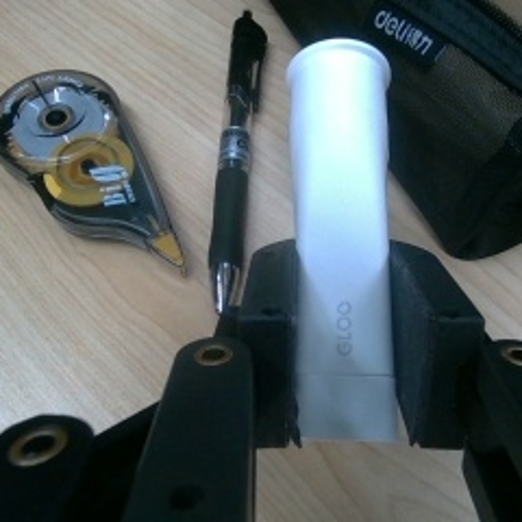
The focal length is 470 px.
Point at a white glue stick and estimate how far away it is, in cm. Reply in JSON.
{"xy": [340, 70], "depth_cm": 11.7}
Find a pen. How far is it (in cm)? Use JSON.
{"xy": [251, 38], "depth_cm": 20.5}
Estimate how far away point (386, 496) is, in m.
0.13
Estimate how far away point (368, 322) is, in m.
0.10
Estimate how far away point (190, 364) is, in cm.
7.1
